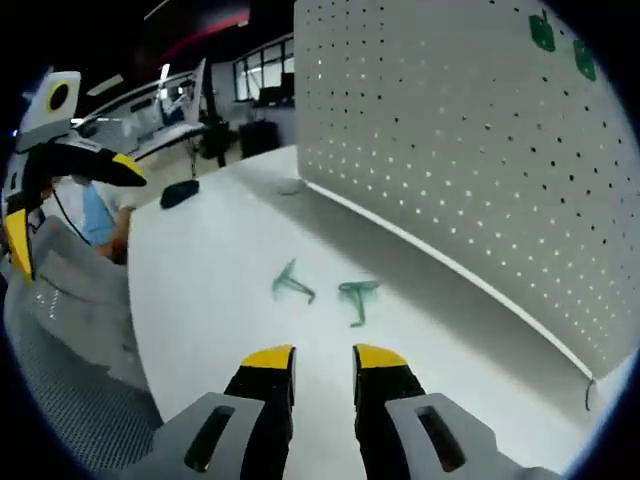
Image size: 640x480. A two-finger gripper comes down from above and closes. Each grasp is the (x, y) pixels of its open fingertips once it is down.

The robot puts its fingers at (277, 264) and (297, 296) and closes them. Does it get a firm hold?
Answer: Yes

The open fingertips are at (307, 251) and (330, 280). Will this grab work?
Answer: No

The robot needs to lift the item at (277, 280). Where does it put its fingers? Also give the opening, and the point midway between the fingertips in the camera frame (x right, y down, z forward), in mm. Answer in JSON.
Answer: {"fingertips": [[279, 261], [293, 295]], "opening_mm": 50, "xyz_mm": [-41, 32, 223]}

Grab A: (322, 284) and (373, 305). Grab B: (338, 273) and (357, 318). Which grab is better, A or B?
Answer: B

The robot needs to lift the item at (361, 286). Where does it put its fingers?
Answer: [[352, 309], [361, 274]]

